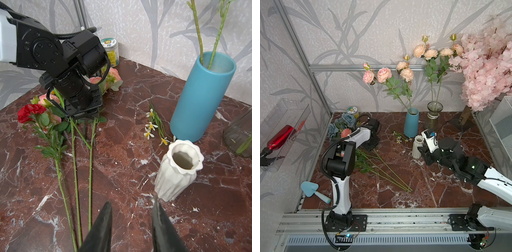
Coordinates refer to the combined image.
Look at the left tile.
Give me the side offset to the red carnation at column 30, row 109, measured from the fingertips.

left: 0.284 m

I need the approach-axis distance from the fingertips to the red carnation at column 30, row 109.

0.309 m

